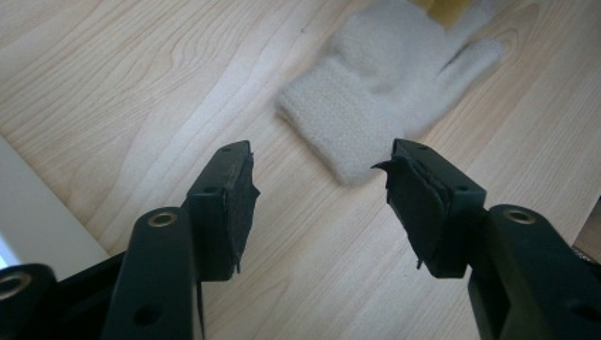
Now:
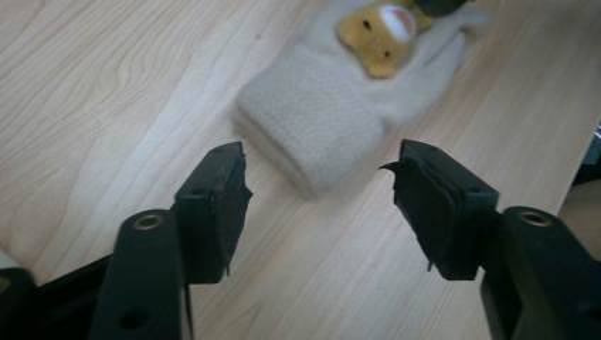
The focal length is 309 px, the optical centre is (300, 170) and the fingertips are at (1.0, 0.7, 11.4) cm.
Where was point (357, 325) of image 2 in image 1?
[381, 307]
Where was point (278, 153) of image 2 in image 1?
[311, 143]
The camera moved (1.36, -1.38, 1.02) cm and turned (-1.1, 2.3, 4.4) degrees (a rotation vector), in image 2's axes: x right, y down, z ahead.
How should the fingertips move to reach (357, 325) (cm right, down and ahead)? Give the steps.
In image 1: (381, 307)
Lens distortion: small
Corrected for the turn = (381, 307) rotated by (1.1, -2.3, -4.4) degrees = (377, 293)
Disparity in y = 293 − 325 = -32 px
Pixels from centre = 293 − 170 = 123 px
Depth = (focal length × move down − pixels from centre × move ahead) ÷ disparity = (309 × (-1.38) − 123 × 1.02) ÷ (-32) = (-426.42 − 125.46) ÷ (-32) = -551.88 ÷ (-32) = 17.2 cm
Right of the camera = (x − centre x) × depth ÷ focal length = (357 − 300) × 17.2 ÷ 309 = 3.2 cm
Down from the camera = (y − centre y) × depth ÷ focal length = (325 − 170) × 17.2 ÷ 309 = 8.6 cm
Offset = (right, down, depth) − fingertips = (3.2, 8.6, 17.2) − (1.0, 0.7, 11.4) = (2.2, 7.9, 5.8) cm
Between the fingers? no
